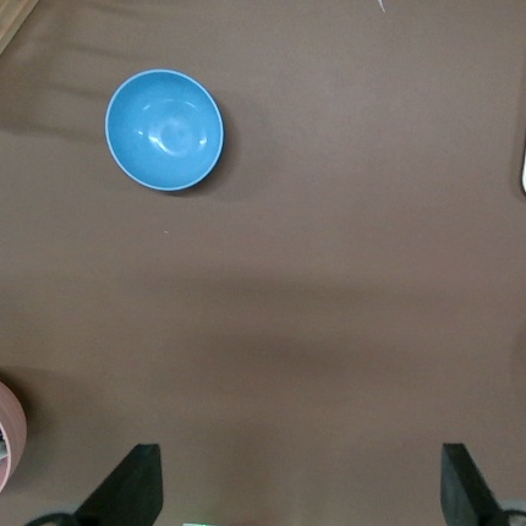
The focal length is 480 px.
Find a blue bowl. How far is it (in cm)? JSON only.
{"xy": [164, 122], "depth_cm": 57.5}
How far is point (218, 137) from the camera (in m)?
0.559
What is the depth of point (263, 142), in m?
0.598
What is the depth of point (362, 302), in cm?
64.7
